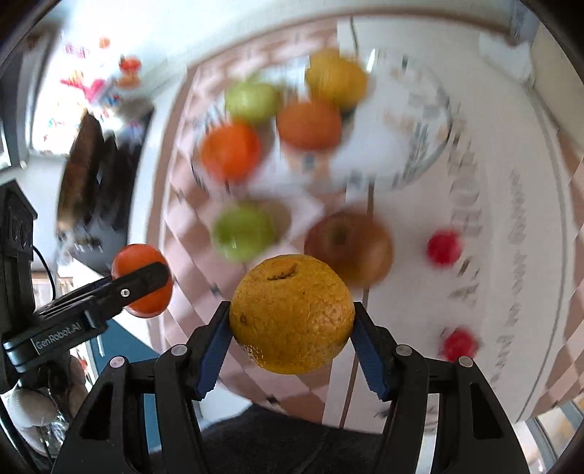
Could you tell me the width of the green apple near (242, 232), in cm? 5.5
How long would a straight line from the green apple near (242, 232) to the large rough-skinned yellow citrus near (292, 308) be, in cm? 11.5
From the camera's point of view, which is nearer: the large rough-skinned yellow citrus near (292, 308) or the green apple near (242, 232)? large rough-skinned yellow citrus
